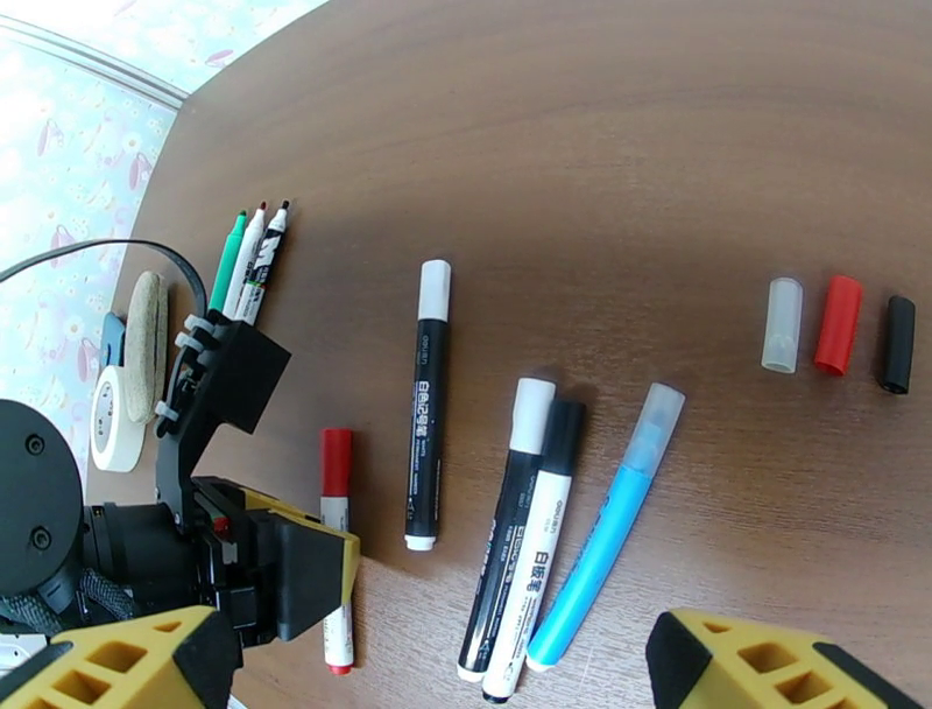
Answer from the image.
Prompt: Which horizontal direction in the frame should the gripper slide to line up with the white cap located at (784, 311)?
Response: Right

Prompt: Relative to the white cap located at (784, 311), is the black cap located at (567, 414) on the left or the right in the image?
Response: Left

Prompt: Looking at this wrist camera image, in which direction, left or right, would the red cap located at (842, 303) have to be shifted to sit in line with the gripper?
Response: Left

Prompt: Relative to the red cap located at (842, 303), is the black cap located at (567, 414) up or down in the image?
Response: Down

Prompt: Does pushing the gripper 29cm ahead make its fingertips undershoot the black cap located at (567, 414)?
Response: No

